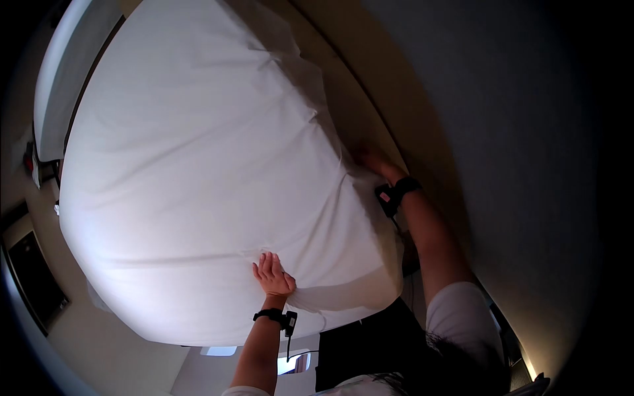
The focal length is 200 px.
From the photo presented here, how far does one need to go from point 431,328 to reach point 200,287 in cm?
62.1

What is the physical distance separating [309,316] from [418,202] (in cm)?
45.2

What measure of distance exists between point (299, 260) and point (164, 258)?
0.43 m

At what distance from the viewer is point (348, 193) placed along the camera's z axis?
14.65 inches

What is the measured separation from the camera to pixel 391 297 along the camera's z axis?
460 mm

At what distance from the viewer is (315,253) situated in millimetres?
426

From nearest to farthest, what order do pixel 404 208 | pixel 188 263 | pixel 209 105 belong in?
1. pixel 209 105
2. pixel 404 208
3. pixel 188 263

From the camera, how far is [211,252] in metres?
0.46

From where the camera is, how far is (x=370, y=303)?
1.555 ft

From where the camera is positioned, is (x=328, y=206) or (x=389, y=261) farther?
(x=389, y=261)

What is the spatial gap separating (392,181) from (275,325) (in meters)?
0.43

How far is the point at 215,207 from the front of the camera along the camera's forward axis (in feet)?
1.32

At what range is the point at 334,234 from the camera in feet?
1.32

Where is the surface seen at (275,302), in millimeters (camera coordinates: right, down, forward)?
(-75, 285, 482)

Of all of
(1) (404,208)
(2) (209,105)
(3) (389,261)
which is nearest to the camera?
(2) (209,105)

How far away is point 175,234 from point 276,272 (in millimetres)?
285

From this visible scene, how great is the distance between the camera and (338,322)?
1.668 feet

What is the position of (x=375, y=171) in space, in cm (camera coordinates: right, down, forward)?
(17.7, -5.9, 47.4)

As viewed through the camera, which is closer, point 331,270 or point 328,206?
point 328,206

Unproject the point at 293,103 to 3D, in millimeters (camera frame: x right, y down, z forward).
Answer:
(-17, -156, 321)

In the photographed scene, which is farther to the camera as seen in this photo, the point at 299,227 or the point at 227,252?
the point at 227,252

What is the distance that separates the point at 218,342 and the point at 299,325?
488 millimetres

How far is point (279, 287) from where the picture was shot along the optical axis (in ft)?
1.55
